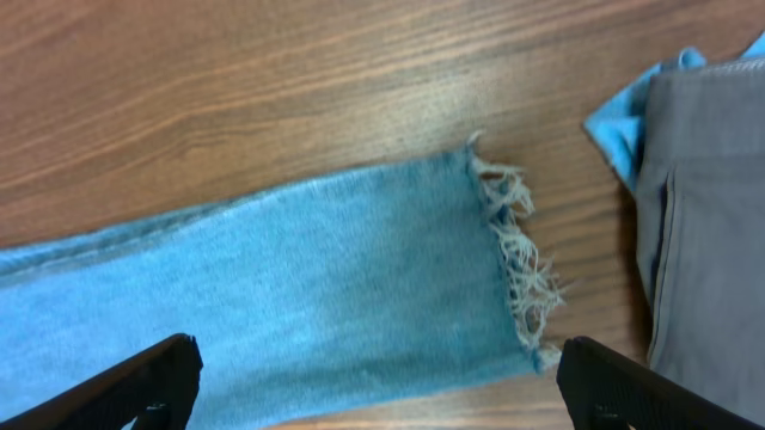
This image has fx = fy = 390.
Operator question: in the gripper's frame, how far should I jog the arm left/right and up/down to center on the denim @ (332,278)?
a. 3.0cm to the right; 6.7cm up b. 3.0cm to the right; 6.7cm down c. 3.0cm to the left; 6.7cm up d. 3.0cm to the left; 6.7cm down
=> d.
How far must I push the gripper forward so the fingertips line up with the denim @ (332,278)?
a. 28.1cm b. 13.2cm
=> b.
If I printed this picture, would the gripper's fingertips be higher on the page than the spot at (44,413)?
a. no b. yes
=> b.
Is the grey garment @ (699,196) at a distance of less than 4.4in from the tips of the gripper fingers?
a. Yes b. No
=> b.
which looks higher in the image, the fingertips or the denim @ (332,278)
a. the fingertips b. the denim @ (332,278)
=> b.
